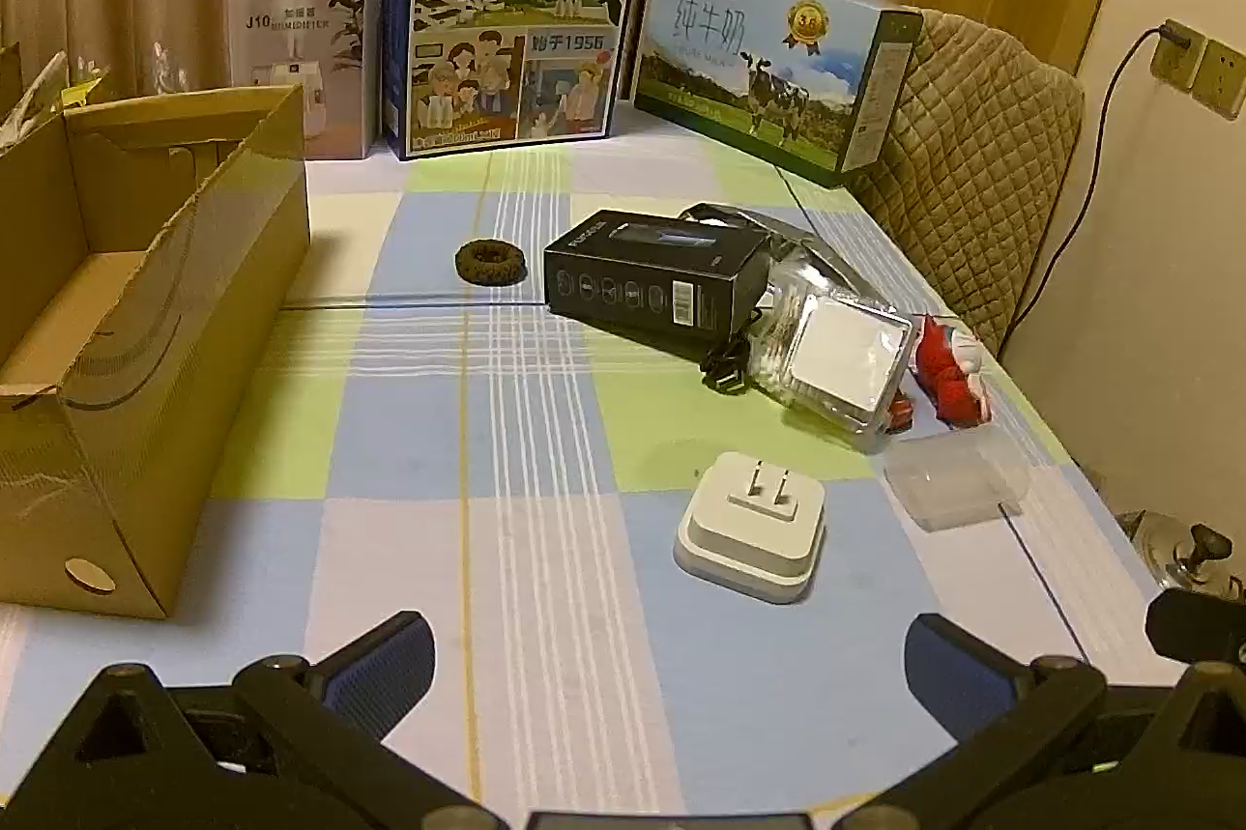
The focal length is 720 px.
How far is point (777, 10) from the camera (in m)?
0.637
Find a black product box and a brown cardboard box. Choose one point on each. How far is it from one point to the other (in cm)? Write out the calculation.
Black product box: at (628, 270), depth ≈ 42.6 cm
Brown cardboard box: at (101, 283), depth ≈ 40.9 cm
Offset in the image plane ≈ 40.5 cm
Depth offset = 42.6 − 40.9 = 1.7 cm
Straight-line distance = √(offset in the image plane² + depth offset²) = √(40.5² + 1.7²) = 40.5 cm
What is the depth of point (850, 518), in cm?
37.3
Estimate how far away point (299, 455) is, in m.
0.339
